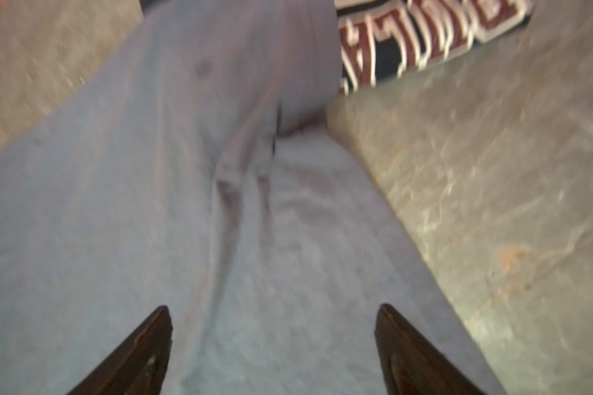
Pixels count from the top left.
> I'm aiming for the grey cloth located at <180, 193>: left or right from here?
left
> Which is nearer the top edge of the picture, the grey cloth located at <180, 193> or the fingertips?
the grey cloth located at <180, 193>
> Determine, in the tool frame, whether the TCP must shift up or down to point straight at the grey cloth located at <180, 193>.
down
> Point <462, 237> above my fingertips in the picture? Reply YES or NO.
YES
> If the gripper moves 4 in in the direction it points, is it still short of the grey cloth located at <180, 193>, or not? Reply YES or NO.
YES
